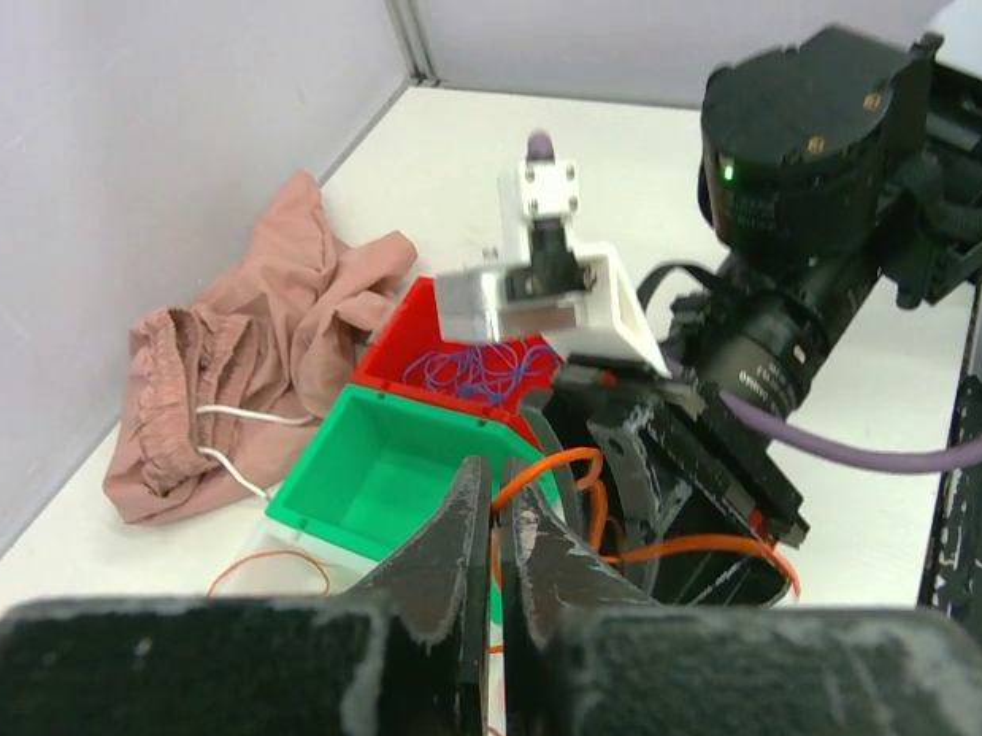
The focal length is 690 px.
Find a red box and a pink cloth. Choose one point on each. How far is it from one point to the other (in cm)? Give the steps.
Red box: pixel (408, 340), depth ≈ 58.5 cm
Pink cloth: pixel (249, 349), depth ≈ 63.3 cm
Offset in the image plane ≈ 15.4 cm
Depth offset = 63.3 − 58.5 = 4.8 cm
Total distance = √(offset in the image plane² + depth offset²) = √(15.4² + 4.8²) = 16.1 cm
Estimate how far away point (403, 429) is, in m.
0.545
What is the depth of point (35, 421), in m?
0.634
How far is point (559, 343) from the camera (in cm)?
24.5
